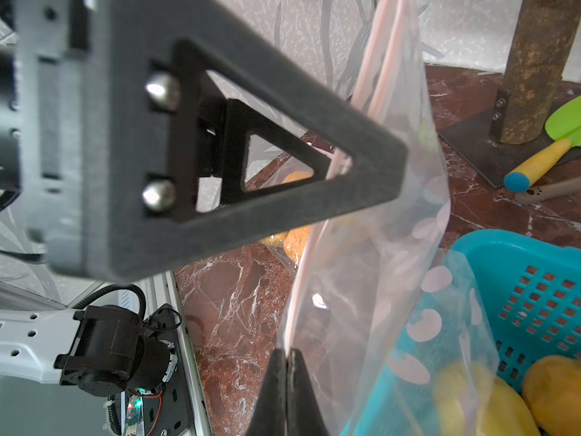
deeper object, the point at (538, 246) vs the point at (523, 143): the point at (523, 143)
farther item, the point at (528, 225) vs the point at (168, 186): the point at (528, 225)
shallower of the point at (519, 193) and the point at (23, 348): the point at (23, 348)
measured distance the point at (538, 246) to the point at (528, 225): 14 cm
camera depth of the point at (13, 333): 25 cm
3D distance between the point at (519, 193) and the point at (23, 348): 60 cm
